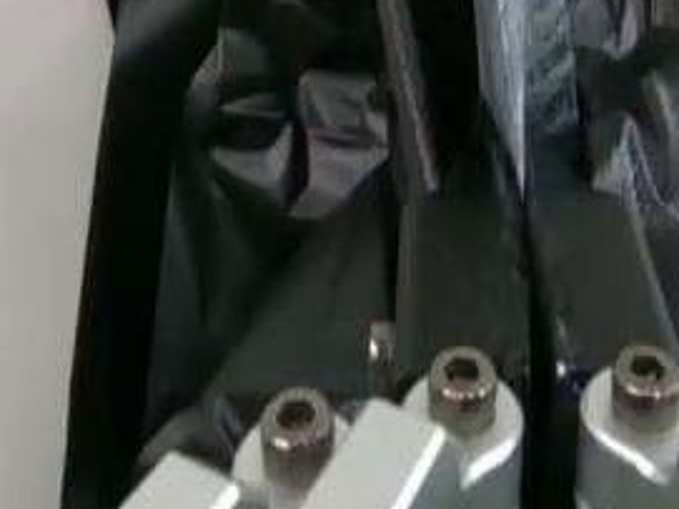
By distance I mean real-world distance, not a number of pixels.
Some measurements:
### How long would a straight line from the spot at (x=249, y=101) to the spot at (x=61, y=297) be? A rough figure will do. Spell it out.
One hundred seventy-two millimetres

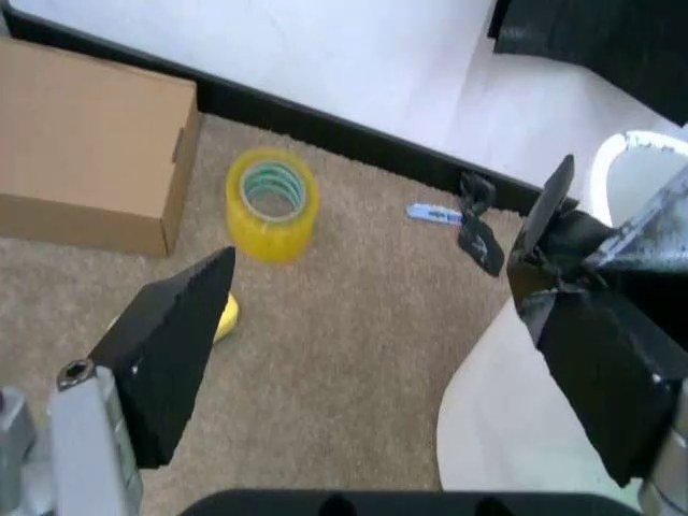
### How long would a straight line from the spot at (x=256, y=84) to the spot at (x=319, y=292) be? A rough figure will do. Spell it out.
Two hundred sixty-one millimetres

